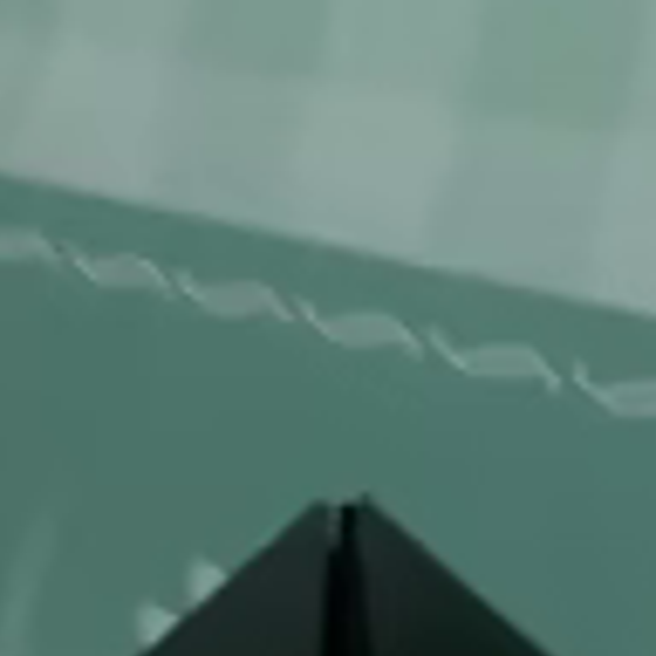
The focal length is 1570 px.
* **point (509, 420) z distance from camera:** 39 centimeters
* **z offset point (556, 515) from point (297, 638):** 23 centimeters
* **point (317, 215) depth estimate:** 41 centimeters
